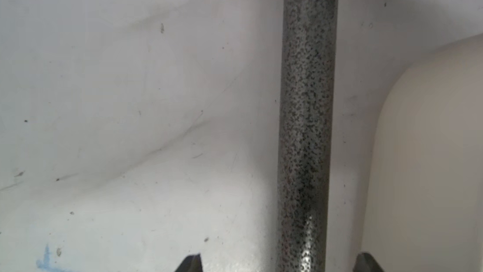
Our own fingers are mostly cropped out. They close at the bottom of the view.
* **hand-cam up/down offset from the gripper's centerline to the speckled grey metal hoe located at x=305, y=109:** Up: 3.3 centimetres
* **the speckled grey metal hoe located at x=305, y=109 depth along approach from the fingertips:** 3.9 centimetres
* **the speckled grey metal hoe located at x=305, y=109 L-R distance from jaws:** Right: 1.6 centimetres
